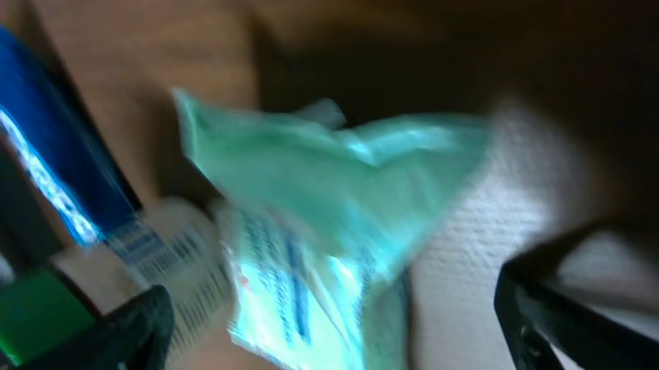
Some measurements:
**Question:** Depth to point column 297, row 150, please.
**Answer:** Seen from the camera, point column 297, row 150 lies at a depth of 8.3cm.

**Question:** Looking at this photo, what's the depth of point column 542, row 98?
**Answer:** Point column 542, row 98 has a depth from the camera of 6.8cm.

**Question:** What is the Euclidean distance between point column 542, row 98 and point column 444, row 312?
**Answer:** The distance separating point column 542, row 98 and point column 444, row 312 is roughly 7.1cm.

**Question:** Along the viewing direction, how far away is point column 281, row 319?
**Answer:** The camera sees point column 281, row 319 at a depth of 11.0cm.

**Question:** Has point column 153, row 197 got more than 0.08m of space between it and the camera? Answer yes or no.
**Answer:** yes

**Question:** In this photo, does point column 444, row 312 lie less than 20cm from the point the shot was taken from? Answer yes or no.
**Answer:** yes

